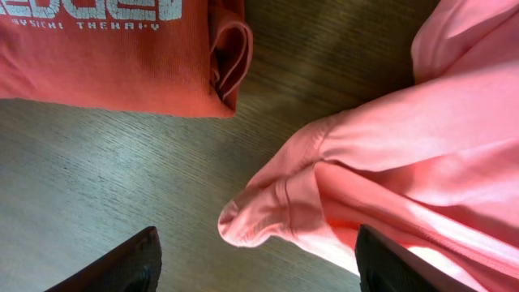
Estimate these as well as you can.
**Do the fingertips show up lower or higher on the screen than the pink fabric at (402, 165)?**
Lower

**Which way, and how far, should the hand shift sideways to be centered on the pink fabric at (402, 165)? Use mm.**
Right by 75 mm

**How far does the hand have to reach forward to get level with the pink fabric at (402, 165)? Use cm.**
About 4.7 cm

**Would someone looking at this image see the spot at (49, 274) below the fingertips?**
Yes

